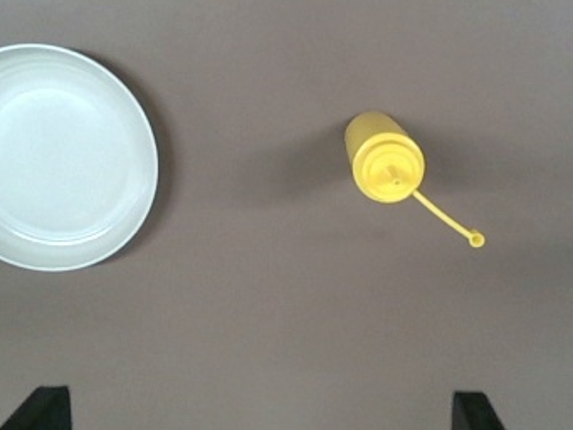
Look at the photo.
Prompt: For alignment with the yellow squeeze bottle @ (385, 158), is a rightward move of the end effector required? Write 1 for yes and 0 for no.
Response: 1

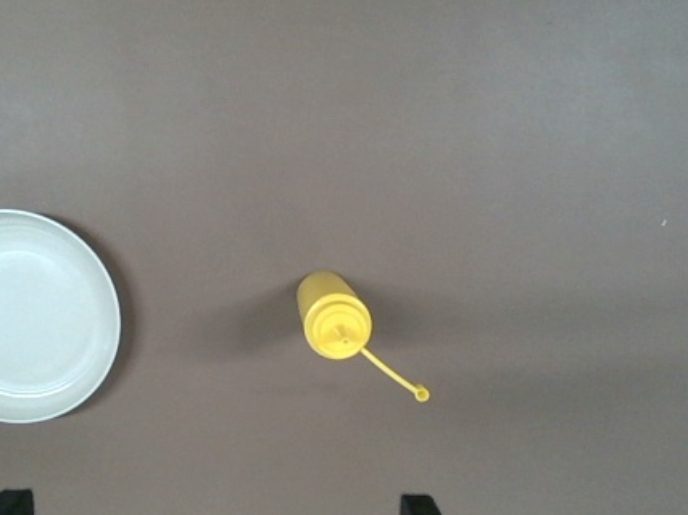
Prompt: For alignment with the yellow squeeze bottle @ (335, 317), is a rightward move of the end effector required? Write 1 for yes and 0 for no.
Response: 1

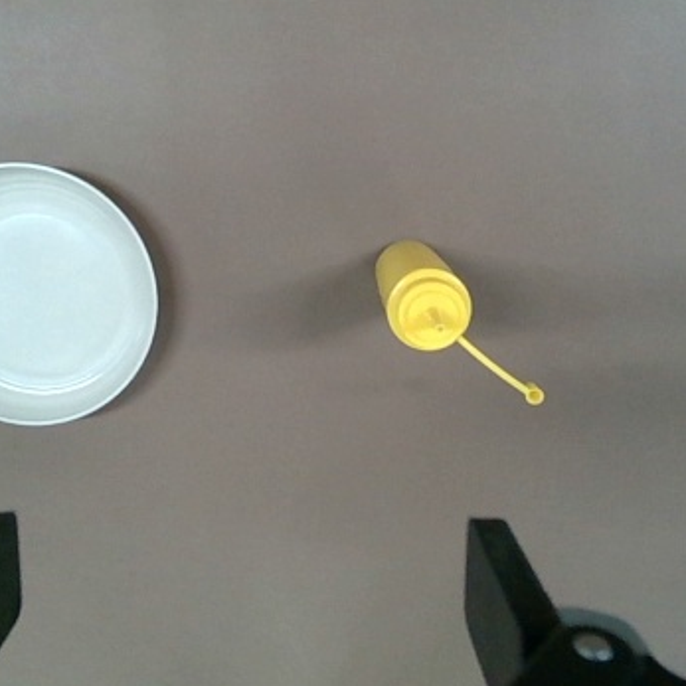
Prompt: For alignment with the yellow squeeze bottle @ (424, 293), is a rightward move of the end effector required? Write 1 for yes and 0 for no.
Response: 1

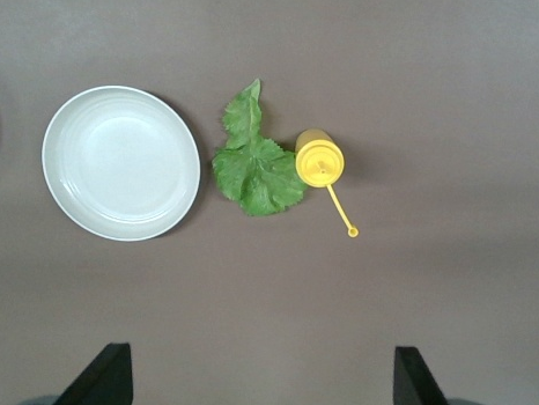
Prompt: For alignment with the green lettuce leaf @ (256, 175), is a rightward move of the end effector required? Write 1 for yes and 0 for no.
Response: 0

